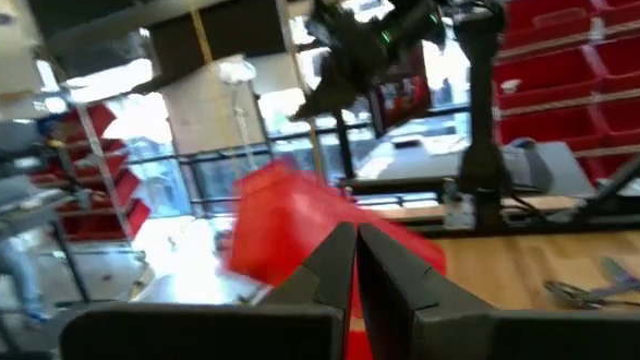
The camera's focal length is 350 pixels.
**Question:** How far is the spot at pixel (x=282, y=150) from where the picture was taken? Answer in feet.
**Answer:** roughly 11.9 feet

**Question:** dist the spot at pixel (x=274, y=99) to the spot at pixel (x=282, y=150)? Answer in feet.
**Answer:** roughly 1.7 feet

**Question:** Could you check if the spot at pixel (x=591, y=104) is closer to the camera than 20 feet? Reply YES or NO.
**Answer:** YES

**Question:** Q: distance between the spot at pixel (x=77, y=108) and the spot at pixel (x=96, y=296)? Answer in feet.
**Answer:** roughly 5.6 feet

